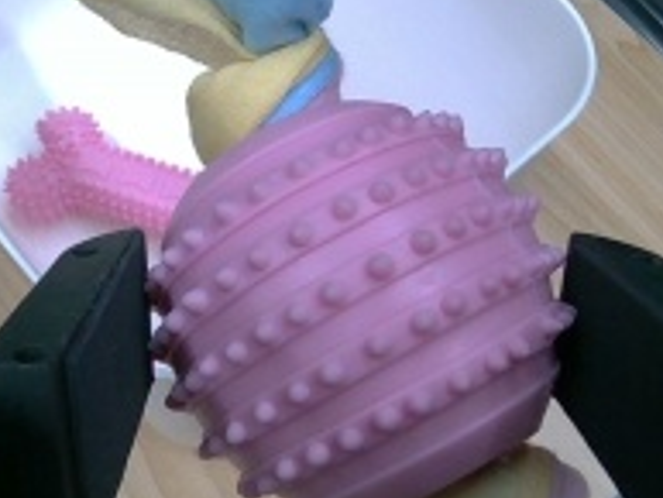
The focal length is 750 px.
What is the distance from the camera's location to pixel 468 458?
86 mm

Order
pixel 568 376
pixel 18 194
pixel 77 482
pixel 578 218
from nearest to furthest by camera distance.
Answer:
pixel 77 482 → pixel 568 376 → pixel 18 194 → pixel 578 218

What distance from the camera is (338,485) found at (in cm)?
8.6

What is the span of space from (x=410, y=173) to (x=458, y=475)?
3.6 centimetres

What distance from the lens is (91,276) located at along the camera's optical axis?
0.279 feet

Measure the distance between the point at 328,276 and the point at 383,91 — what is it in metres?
0.27

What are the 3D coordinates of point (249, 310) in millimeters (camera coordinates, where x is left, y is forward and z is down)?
(10, 86, 7)

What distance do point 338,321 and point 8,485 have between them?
1.47 inches

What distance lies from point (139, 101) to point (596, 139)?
0.783ft

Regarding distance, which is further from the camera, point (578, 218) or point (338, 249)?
point (578, 218)

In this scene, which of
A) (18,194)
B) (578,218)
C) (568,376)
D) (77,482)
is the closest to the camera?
(77,482)

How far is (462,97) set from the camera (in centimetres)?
30.0

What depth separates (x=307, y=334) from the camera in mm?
83

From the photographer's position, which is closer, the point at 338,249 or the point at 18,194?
the point at 338,249

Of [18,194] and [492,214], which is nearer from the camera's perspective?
[492,214]

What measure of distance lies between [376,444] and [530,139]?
194 millimetres

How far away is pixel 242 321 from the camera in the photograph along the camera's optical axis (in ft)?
0.28

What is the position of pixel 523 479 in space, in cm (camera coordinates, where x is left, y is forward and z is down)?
(-2.5, 9.8, 3.0)

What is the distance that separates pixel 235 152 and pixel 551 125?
161 mm

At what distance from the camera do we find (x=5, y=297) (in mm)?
332

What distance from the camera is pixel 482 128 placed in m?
0.30

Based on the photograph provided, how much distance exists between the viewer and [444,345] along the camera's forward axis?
8.4cm

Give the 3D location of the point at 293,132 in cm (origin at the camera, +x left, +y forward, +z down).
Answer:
(0.5, 9.3, -1.4)
